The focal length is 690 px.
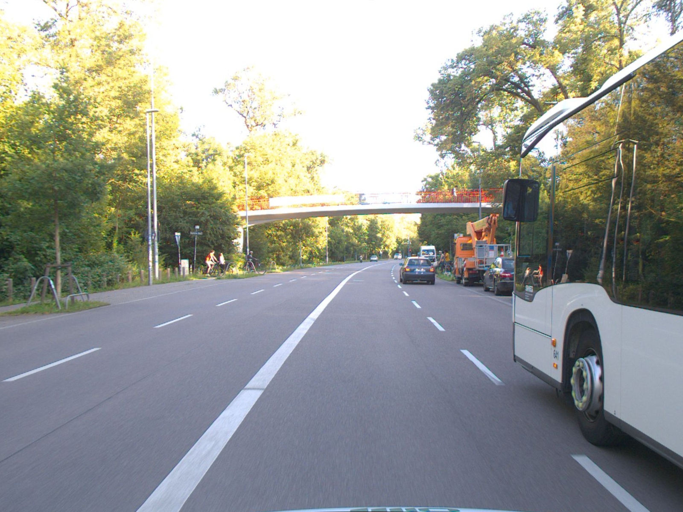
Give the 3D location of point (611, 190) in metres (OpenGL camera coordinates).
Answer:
(2.17, 0.50, -5.45)

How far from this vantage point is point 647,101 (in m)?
4.76

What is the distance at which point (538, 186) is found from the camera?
7.36 m

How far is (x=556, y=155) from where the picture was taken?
6709mm

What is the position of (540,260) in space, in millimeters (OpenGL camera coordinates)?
(2088, -47, -7160)

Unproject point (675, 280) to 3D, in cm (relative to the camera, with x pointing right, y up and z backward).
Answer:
(229, -16, -466)

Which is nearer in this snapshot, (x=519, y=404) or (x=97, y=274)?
(x=519, y=404)

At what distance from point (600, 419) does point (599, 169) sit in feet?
6.57

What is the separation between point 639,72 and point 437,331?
9521 mm

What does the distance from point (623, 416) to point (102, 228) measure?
29864 mm

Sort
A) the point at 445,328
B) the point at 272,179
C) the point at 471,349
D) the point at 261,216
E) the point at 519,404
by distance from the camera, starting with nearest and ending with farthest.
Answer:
the point at 519,404 → the point at 471,349 → the point at 445,328 → the point at 261,216 → the point at 272,179

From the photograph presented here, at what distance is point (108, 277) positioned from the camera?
31.5 m

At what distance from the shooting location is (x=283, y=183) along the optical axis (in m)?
78.1

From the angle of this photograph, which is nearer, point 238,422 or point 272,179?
point 238,422

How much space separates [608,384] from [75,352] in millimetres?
8329

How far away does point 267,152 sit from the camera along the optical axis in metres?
75.8

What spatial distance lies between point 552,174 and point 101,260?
2803 centimetres

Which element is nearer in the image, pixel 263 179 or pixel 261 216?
pixel 261 216

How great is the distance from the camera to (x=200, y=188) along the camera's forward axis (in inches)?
2278

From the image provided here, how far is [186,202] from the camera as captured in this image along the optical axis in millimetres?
58665

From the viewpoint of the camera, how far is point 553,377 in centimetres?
678

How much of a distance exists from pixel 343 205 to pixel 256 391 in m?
57.2

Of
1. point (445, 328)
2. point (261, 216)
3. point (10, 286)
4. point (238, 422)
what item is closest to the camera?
point (238, 422)
